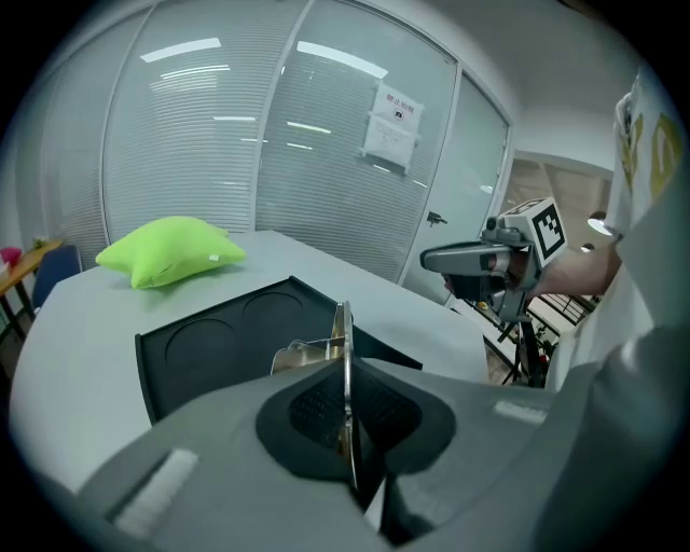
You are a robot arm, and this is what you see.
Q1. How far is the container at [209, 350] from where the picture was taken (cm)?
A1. 13.1 cm

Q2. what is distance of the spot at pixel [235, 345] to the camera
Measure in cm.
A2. 14.8 cm

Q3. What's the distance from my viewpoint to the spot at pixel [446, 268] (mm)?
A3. 176 mm

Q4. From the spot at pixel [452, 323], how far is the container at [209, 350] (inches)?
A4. 19.3 in

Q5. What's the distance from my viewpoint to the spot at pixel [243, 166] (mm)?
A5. 618 mm

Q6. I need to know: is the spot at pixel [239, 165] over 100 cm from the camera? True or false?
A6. false

